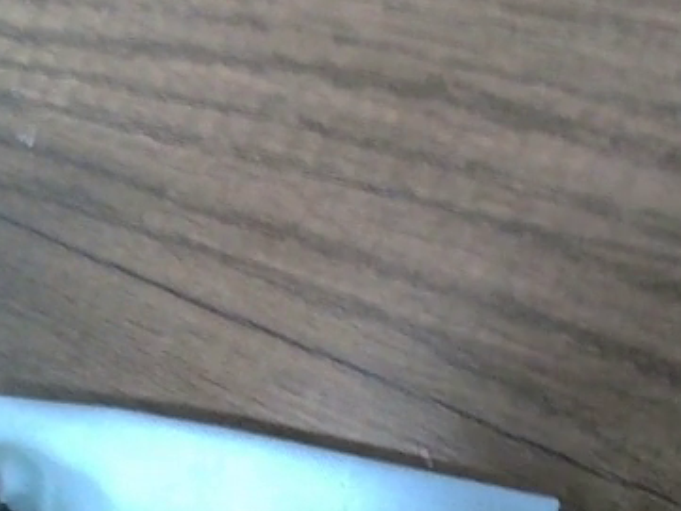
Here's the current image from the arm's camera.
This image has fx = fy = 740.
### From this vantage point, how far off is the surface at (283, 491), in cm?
15.1

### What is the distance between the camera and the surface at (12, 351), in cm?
18.8

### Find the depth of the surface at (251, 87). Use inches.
6.9

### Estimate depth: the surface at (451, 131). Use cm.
15.5

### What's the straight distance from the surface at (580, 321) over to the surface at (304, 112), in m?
0.077

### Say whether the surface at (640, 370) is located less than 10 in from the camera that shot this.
yes

